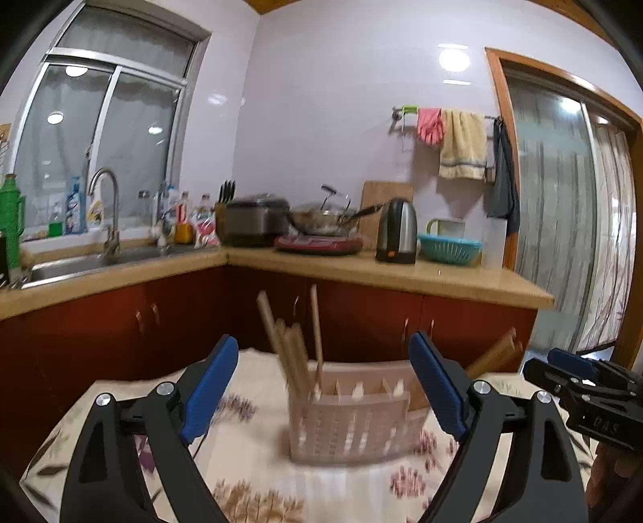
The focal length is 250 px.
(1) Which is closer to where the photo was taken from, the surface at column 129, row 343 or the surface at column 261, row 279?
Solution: surface at column 129, row 343
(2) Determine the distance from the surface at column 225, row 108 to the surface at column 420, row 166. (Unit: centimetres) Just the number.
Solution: 133.6
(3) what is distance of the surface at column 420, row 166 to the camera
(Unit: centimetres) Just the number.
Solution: 108.0
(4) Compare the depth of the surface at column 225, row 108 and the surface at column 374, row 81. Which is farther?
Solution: surface at column 225, row 108
